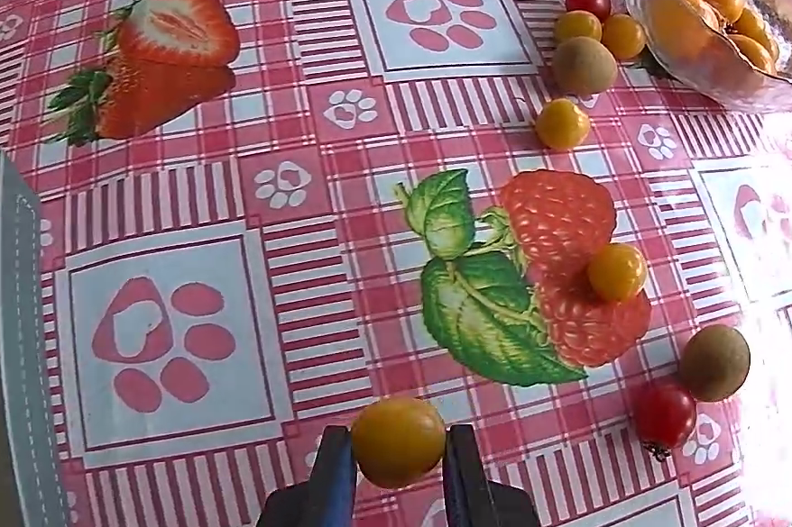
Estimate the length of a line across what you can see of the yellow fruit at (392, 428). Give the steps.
Actual size ≈ 1.8 cm
Edges: (379, 401), (417, 478)
Size in pixels = √((417 − 379)² + (478 − 401)²) = 86 px
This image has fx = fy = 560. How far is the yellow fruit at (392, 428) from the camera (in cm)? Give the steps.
Depth = focal length × actual size / size in pixels = 560 × 1.8 / 86 = 11.7 cm
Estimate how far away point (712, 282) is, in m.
0.202
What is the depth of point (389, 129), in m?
0.202
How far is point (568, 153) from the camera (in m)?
0.211
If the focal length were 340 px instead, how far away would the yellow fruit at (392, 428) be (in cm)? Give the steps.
Depth = focal length × actual size / size in pixels = 340 × 1.8 / 86 = 7.1 cm
